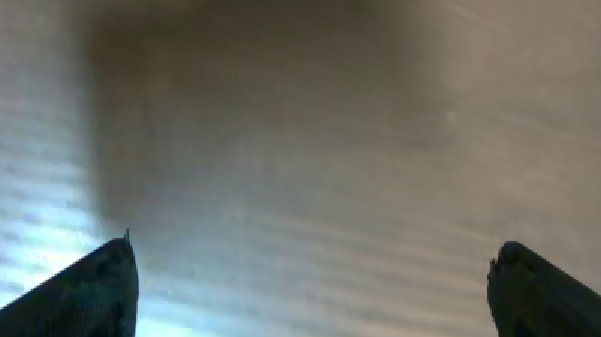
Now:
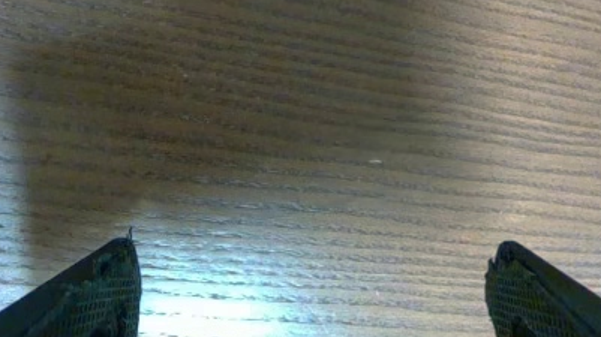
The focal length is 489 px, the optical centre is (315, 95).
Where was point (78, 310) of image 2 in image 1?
on the gripper
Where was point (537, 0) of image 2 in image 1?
[565, 23]
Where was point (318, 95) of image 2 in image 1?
[416, 66]
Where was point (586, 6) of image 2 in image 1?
[598, 32]
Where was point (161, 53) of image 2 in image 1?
[322, 23]
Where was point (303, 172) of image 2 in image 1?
[400, 118]
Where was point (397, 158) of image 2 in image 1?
[462, 118]
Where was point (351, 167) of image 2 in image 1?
[431, 119]
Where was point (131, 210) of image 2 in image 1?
[291, 125]
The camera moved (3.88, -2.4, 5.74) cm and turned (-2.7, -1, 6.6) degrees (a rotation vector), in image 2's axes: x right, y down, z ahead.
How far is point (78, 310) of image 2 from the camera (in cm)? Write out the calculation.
In image 1: it moves with the camera, so can't triangulate
Depth ~ 7.3 cm
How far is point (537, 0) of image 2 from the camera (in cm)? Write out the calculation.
In image 1: (565, 23)
Lens distortion: small
With the camera's turn undone = (565, 23) rotated by (2.7, 1, -6.6) degrees = (567, -31)
Disparity in y = -31 - 0 = -31 px
Pixels from centre = -31 - 95 = -126 px
Depth = (focal length * move down - pixels from centre * move ahead) / disparity = (489 * (-2.4) - (-126) * 5.74) / (-31) = (-1173.6 - (-723.24)) / (-31) = -450.36 / (-31) = 14.5 cm
